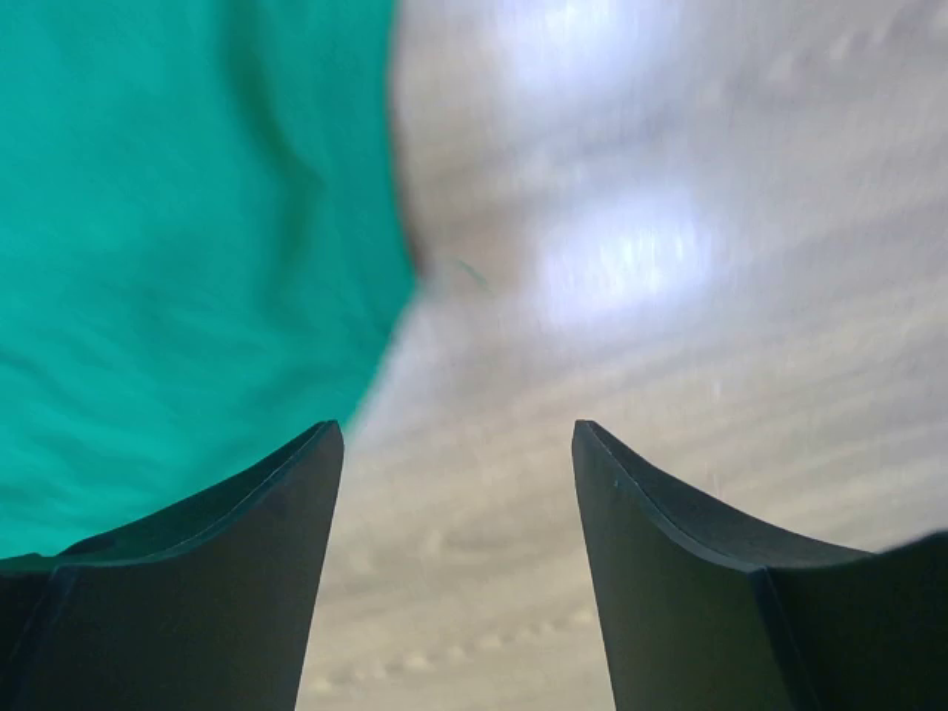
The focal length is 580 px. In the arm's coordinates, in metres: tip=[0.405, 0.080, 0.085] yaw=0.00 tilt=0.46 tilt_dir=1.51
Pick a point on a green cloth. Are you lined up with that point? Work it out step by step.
Green cloth: pixel (205, 265)
Where the gripper would land: (455, 334)
Gap right in the image ≈ -0.084 m
Gap up in the image ≈ 0.029 m
Image right, in the arm's axes = (cos(yaw), sin(yaw)) = (cos(0.00), sin(0.00)) = (1.000, 0.000)
Image up, in the arm's axes = (-sin(yaw), cos(yaw)) = (0.000, 1.000)
Move = gap right × image right + gap up × image up = -0.084 × (1.000, 0.000) + 0.029 × (0.000, 1.000) = (-0.084, 0.029) m
New position = tip + move = (0.405, 0.080) + (-0.084, 0.029) = (0.321, 0.109) m
Length of the move = √((-0.084)² + 0.029²) = 0.089 m
Lined up (within 0.02 m)? 0.089 ≥ 0.02, so no
